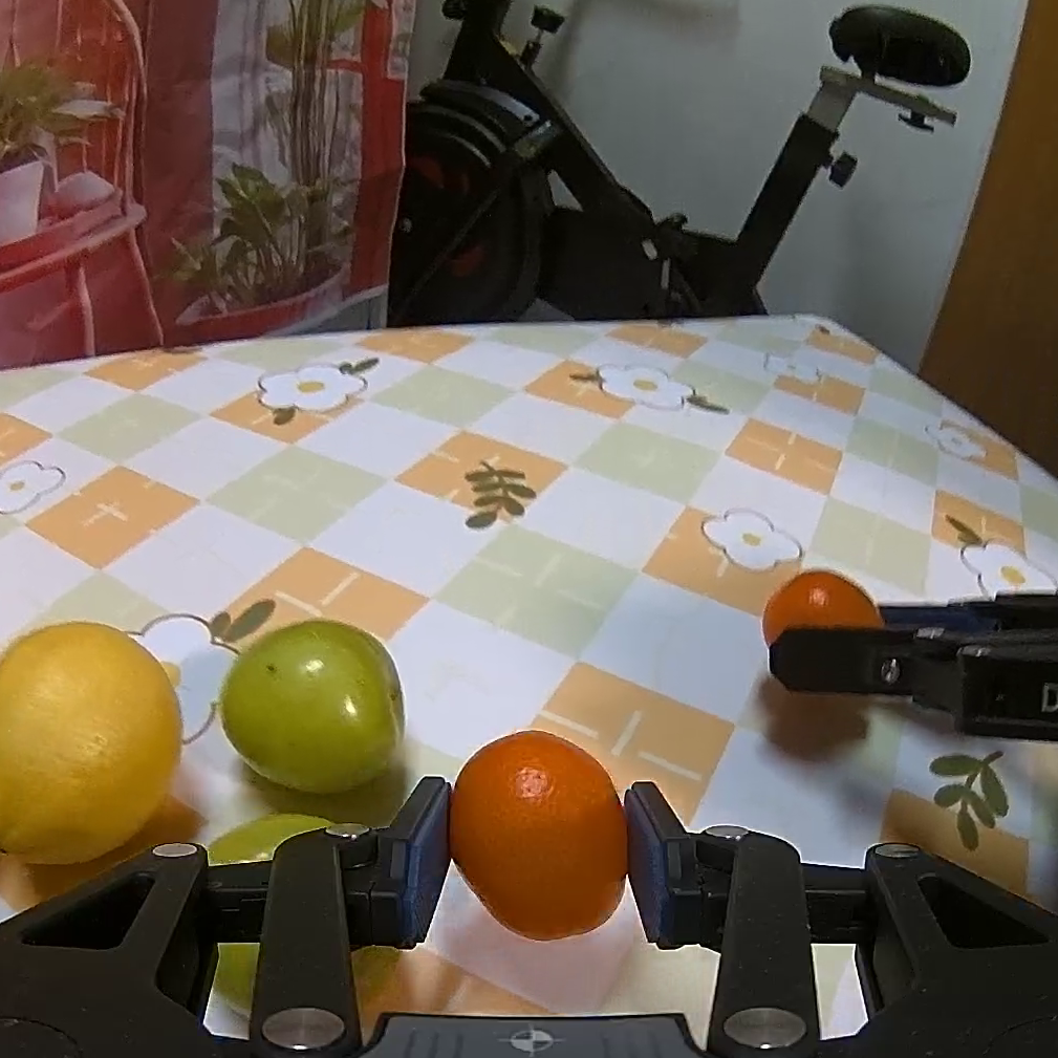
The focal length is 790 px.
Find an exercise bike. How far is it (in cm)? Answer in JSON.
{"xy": [617, 259], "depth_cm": 119.4}
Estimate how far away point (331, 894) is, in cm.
8.6
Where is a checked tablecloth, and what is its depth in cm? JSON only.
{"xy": [383, 492], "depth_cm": 31.5}
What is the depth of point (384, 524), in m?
0.299
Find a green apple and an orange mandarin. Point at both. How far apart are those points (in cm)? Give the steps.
Green apple: pixel (311, 707), depth ≈ 18.1 cm
Orange mandarin: pixel (540, 833), depth ≈ 13.5 cm
Difference in the image plane ≈ 5.6 cm
Depth difference = 18.1 - 13.5 = 4.6 cm
Total distance = √(difference in the image plane² + depth difference²) = √(5.6² + 4.6²) = 7.2 cm
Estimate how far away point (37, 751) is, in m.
0.148
